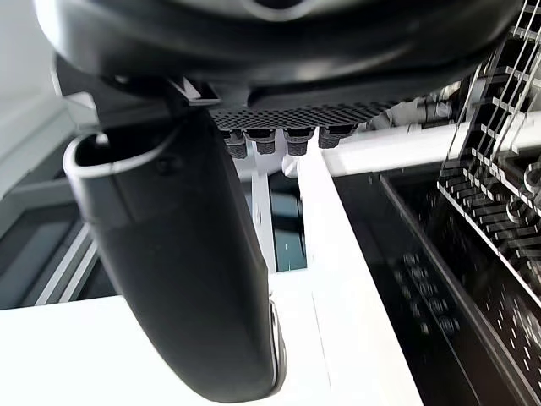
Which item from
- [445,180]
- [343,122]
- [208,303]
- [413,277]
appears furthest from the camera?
[445,180]

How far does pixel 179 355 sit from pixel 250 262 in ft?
0.103

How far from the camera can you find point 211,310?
0.208 ft

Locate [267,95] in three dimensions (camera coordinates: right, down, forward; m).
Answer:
(-0.002, -0.025, 0.056)

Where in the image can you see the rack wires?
[505, 236]

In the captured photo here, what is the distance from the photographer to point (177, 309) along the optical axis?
6.1 cm

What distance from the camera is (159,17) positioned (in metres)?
0.040

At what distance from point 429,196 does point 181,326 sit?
1.910 feet

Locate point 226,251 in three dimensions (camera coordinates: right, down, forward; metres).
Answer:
(-0.012, 0.011, 0.061)

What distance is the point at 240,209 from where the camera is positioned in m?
0.065

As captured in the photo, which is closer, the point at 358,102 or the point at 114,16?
the point at 114,16

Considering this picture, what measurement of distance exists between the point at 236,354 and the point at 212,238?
0.037 meters

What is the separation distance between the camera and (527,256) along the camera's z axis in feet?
1.325

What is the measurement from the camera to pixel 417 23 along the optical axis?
0.135 ft

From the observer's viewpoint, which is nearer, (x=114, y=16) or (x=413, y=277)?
(x=114, y=16)

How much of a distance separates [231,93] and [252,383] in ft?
0.271

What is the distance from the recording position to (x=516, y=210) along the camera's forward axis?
0.469 metres

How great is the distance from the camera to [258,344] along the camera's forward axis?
0.239 ft
